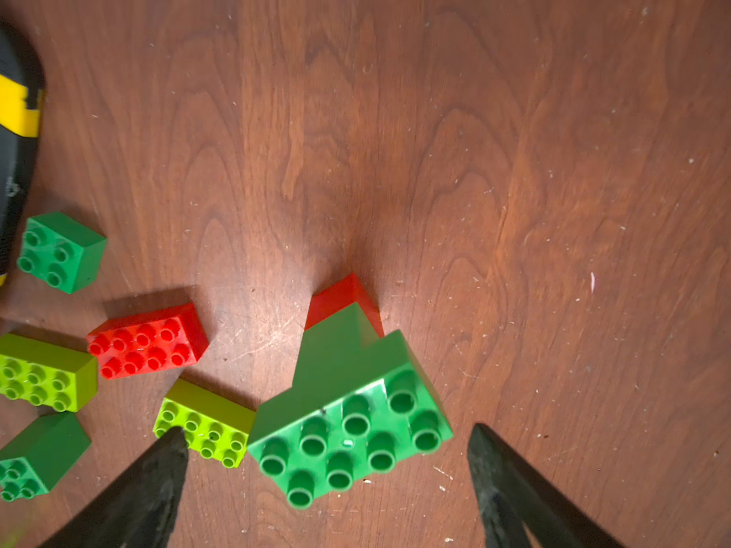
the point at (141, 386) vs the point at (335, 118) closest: point at (335, 118)
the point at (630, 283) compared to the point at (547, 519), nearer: point at (547, 519)
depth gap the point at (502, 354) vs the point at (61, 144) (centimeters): 6.9
